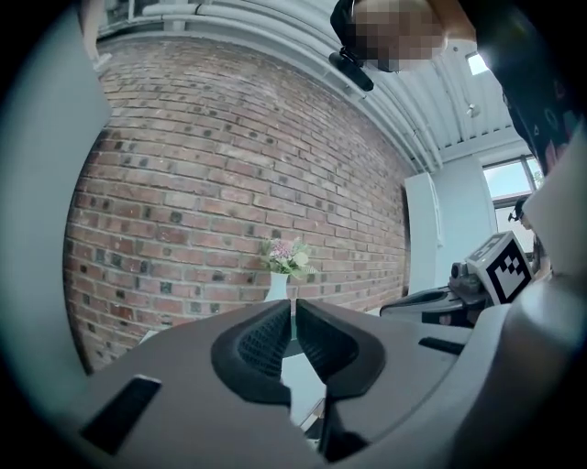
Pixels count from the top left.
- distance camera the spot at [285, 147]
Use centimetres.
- About 62.2 cm from the camera.
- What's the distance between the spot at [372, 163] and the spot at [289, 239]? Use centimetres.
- I'd say 104.8 cm.
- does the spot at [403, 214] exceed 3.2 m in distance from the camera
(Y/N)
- N
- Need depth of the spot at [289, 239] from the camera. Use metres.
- The depth is 0.588 m.
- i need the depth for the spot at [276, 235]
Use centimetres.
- It's 56.2 cm away.
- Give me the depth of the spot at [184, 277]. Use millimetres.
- About 386 mm.
